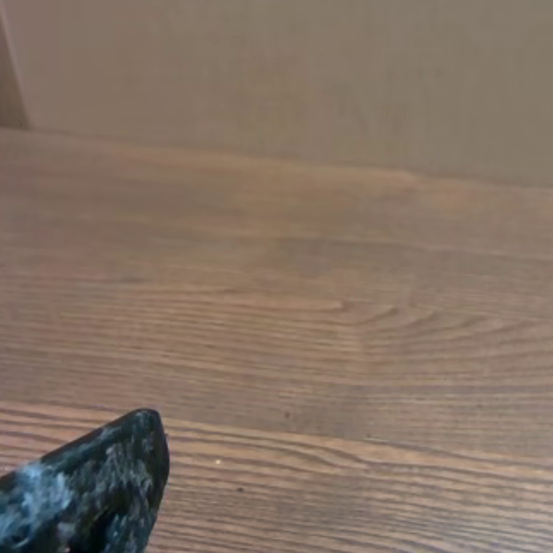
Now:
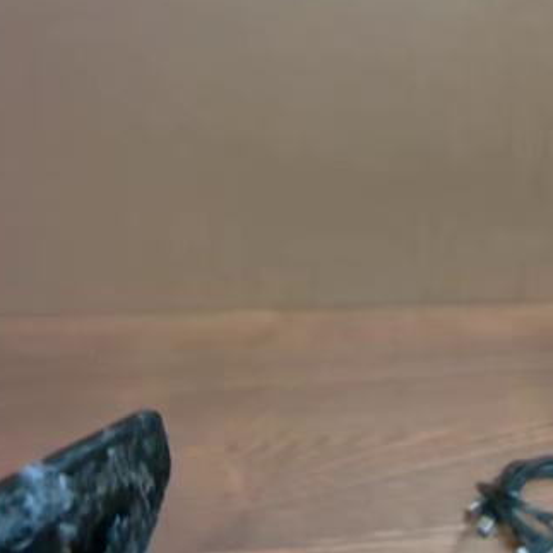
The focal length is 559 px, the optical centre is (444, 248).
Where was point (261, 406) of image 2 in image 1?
[392, 267]
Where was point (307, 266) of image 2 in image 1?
[466, 115]
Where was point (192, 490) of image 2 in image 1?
[289, 347]
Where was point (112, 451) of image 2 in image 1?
on the gripper
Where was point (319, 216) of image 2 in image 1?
[492, 43]
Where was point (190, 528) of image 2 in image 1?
[280, 394]
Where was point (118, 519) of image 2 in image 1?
on the gripper
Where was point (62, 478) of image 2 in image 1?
on the gripper
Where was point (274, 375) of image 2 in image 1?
[413, 237]
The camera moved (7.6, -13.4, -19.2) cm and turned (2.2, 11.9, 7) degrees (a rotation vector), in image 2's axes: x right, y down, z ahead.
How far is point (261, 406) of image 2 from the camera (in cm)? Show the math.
Match in image 1: (392, 267)
Lens distortion: small
With the camera's turn undone = (392, 267) rotated by (-2.2, -11.9, -7) degrees = (275, 304)
Parallax in y = 304 − 406 = -102 px
Pixels from centre = 304 − 248 = 56 px
Depth = (focal length × move down − pixels from centre × move ahead) / parallax = (559 × (-13.4) − 56 × (-19.2)) / (-102) = (-7490.6 − (-1075.2)) / (-102) = -6415.4 / (-102) = 62.9 cm
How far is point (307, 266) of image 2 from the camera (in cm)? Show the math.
Match in image 1: (466, 115)
Lens distortion: small
With the camera's turn undone = (466, 115) rotated by (-2.2, -11.9, -7) degrees = (334, 141)
Parallax in y = 141 − 266 = -125 px
Pixels from centre = 141 − 248 = -107 px
Depth = (focal length × move down − pixels from centre × move ahead) / parallax = (559 × (-13.4) − (-107) × (-19.2)) / (-125) = (-7490.6 − 2054.4) / (-125) = -9545 / (-125) = 76.4 cm
